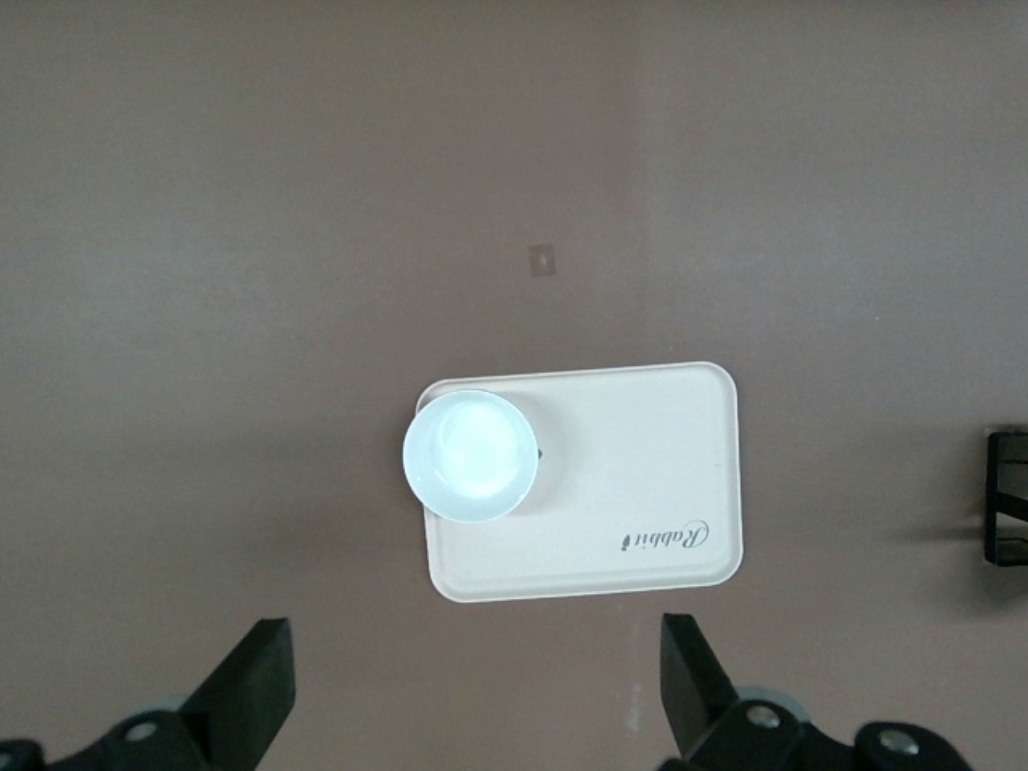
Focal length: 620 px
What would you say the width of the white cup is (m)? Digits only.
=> 0.121
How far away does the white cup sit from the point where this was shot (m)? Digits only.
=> 0.586
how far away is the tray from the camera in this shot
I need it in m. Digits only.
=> 0.606
